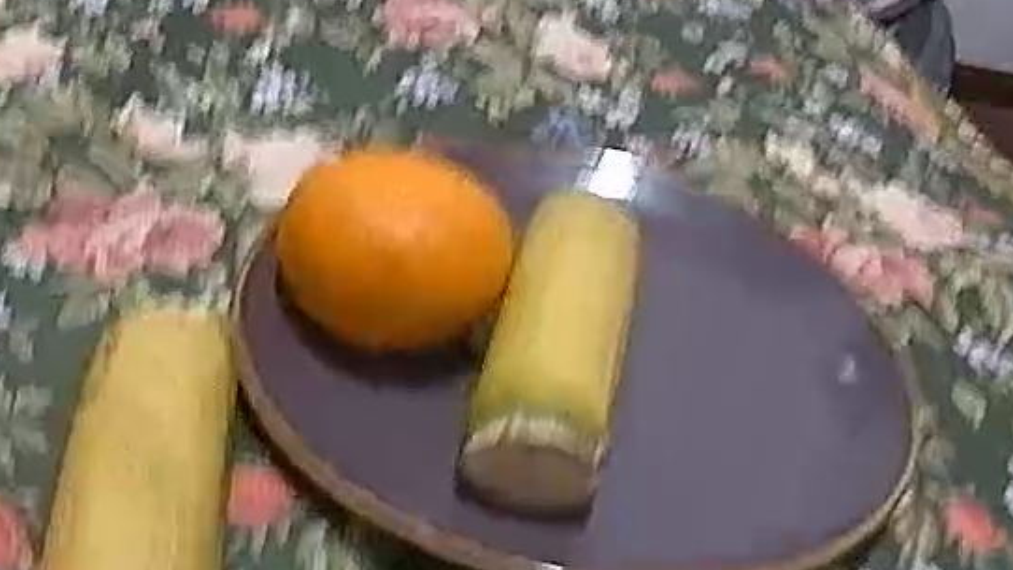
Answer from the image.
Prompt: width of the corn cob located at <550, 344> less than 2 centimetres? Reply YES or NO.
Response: NO

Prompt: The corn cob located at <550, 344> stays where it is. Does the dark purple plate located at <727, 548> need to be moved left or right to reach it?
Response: left

